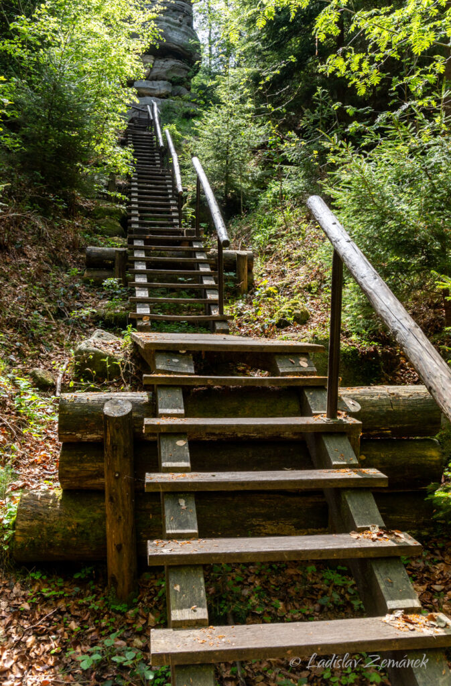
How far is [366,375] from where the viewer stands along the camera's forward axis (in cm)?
462

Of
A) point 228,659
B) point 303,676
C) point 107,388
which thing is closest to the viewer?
point 228,659

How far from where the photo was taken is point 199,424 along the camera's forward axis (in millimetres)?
2520

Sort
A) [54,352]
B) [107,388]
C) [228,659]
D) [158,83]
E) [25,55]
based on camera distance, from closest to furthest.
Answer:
[228,659], [107,388], [54,352], [25,55], [158,83]

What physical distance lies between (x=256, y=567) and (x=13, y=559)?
1.59m

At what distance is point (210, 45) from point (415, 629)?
23297 millimetres

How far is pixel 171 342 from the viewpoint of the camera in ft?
10.0

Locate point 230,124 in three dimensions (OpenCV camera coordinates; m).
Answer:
(0.10, -4.69, 9.40)

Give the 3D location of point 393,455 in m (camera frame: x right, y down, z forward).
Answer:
(1.18, 0.79, 3.08)

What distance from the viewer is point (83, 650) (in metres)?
2.38

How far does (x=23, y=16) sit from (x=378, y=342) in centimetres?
841

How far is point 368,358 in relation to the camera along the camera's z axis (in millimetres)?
4652

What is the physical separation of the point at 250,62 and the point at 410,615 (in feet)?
38.1

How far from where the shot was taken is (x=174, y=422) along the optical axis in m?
2.51

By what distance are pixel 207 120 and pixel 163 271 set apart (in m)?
6.23

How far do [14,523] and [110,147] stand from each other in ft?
27.4

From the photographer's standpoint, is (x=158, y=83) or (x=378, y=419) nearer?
(x=378, y=419)

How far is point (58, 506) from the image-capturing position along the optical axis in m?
2.82

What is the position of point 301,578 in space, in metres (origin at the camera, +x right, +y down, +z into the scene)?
(0.51, 1.58, 2.93)

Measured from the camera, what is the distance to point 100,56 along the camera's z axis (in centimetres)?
842

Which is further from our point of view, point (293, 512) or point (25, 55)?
point (25, 55)

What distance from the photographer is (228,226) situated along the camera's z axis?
10.3 metres

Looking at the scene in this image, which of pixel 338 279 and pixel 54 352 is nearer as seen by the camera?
pixel 338 279
